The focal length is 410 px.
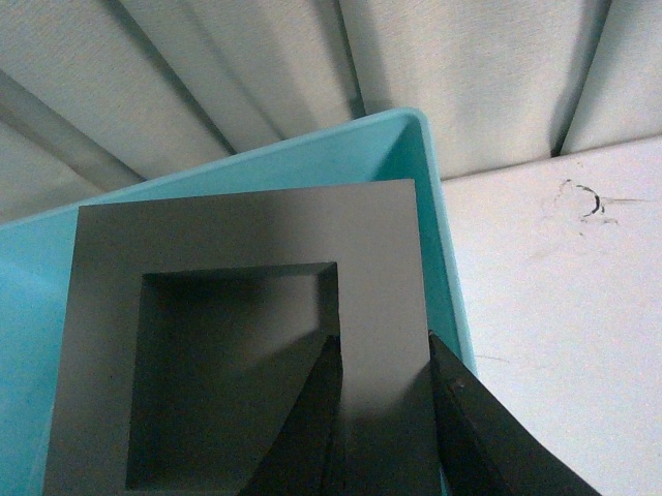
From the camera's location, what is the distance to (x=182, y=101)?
0.733ft

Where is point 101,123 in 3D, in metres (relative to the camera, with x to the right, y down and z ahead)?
(-0.121, -0.068, 0.214)

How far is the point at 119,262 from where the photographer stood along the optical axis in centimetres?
10.3

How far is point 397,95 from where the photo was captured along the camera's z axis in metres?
0.21

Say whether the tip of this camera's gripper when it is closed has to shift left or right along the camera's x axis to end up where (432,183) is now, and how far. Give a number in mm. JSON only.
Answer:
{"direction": "right", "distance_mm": 34}

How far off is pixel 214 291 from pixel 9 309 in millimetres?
274

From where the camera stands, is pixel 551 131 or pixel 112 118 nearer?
pixel 112 118

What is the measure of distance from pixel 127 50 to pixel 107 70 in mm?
14

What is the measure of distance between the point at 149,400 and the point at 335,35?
170mm

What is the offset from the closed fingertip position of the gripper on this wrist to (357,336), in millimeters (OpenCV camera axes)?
(-2, -4, -9)

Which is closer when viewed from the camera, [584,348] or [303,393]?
[303,393]

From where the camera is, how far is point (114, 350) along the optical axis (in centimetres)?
9.8

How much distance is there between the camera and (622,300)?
0.726ft

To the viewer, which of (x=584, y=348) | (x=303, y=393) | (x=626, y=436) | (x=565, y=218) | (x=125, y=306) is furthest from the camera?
(x=565, y=218)

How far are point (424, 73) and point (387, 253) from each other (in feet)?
0.46

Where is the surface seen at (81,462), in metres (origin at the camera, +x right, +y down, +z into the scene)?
(-0.057, 0.047, 0.092)

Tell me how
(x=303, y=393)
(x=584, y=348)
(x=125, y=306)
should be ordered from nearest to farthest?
(x=303, y=393) < (x=125, y=306) < (x=584, y=348)

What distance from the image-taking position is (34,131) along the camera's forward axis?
9.92 inches

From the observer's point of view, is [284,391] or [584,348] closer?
[284,391]

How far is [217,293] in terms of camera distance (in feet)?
0.37

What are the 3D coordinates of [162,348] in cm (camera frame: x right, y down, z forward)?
(-4.4, 2.5, 10.7)

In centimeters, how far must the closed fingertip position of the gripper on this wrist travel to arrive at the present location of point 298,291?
2.3

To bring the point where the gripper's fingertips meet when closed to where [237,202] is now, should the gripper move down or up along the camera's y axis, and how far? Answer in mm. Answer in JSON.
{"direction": "up", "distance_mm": 35}

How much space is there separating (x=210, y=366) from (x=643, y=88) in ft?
0.84

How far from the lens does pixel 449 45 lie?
0.19 meters

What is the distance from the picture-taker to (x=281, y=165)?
22.3cm

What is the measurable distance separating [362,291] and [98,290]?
6.5cm
